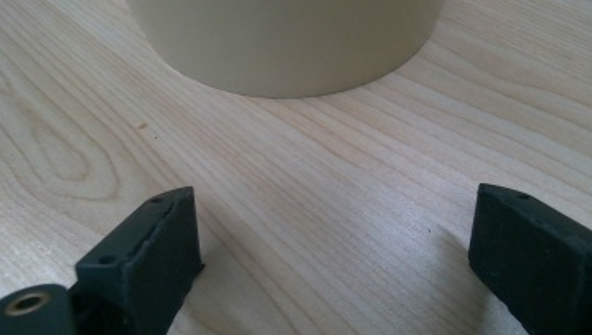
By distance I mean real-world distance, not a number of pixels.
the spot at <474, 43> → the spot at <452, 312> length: 11 centimeters
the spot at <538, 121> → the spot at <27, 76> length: 19 centimeters
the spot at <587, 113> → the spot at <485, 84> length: 4 centimeters
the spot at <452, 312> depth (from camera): 9 centimeters
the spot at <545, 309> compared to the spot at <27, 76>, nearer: the spot at <545, 309>
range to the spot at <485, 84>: 13 centimeters
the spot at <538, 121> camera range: 12 centimeters
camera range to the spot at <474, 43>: 14 centimeters
